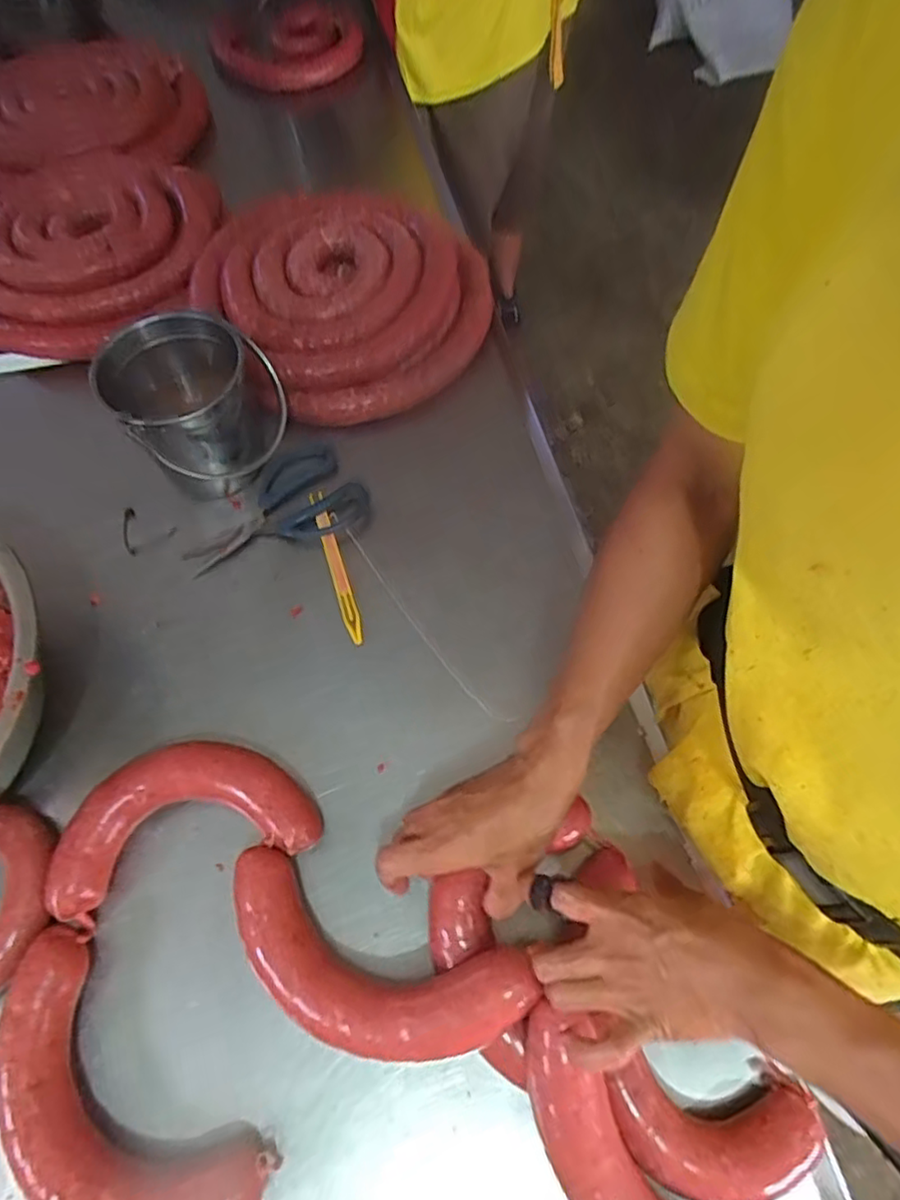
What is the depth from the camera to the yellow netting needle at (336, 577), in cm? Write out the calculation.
Opposite edges: (317, 490), (359, 645)
Actual size across the view ≈ 15.9 cm
Apparent size = √((359 - 317)² + (645 - 490)²) = 161 px
Focal length ≈ 660 px
Depth = focal length · actual size / apparent size = 660 · 15.9 / 161 = 65.2 cm
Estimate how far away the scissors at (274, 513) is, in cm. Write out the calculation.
Opposite edges: (183, 555), (371, 504)
Actual size across the view ≈ 20.1 cm
Apparent size = √((371 - 183)² + (555 - 504)²) = 195 px
Depth = focal length · actual size / apparent size = 660 · 20.1 / 195 = 68.0 cm
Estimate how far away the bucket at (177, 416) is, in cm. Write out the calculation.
Opposite edges: (123, 328), (258, 473)
Actual size across the view ≈ 19.7 cm
Apparent size = √((258 - 123)² + (473 - 328)²) = 198 px
Depth = focal length · actual size / apparent size = 660 · 19.7 / 198 = 65.7 cm
